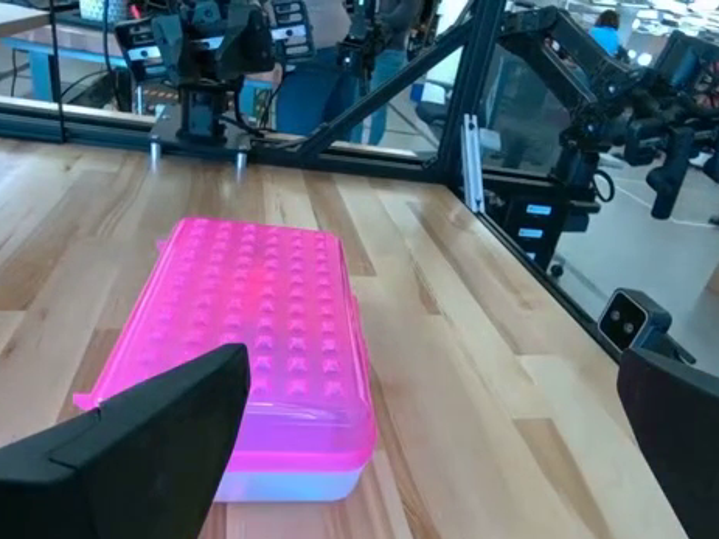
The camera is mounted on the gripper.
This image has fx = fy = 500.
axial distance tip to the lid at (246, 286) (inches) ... 7.0
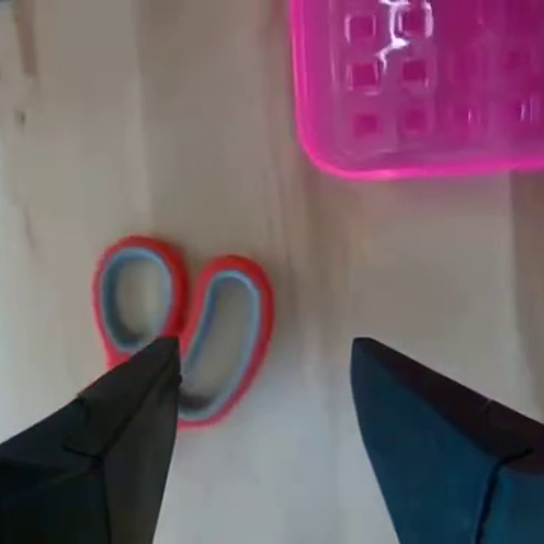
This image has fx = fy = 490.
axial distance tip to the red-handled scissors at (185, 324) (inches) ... 3.3
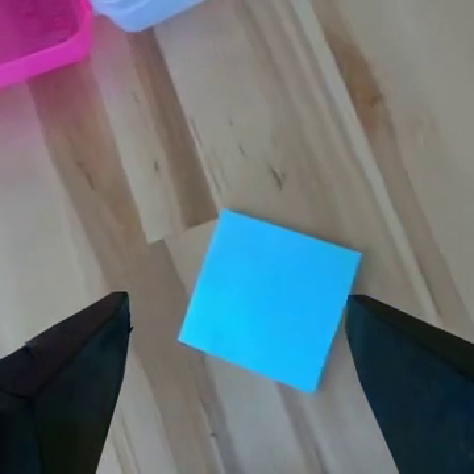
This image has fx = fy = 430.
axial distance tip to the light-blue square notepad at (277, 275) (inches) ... 4.3
